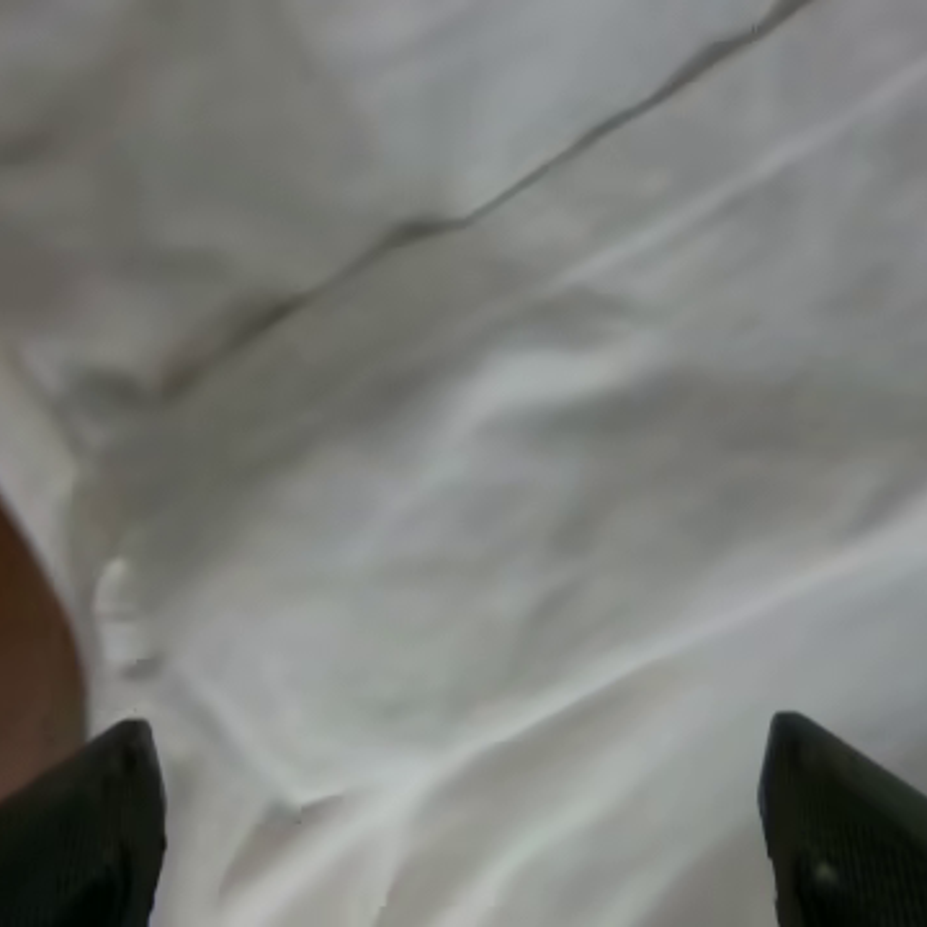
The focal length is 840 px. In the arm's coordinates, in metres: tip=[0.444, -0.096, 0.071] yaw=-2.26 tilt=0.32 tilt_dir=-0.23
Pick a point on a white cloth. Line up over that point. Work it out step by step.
White cloth: pixel (521, 464)
Where the gripper would land: (522, 568)
Error right in the picture ≈ 0.000 m
Error up in the picture ≈ 0.022 m
Picture right, in the arm's axes = (cos(yaw), sin(yaw)) = (cos(-2.26), sin(-2.26)) = (-0.636, -0.772)
Picture up, in the arm's axes = (-sin(yaw), cos(yaw)) = (0.772, -0.636)
Move = error right · picture right + error up · picture up = 0.000 · (-0.636, -0.772) + 0.022 · (0.772, -0.636) = (0.017, -0.014) m
Target = tip + move = (0.444, -0.096) + (0.017, -0.014) = (0.461, -0.110) m
Length of the move = √(0.017² + (-0.014)²) = 0.022 m
Already lined up (within 0.02 m)? 0.022 ≥ 0.02, so no
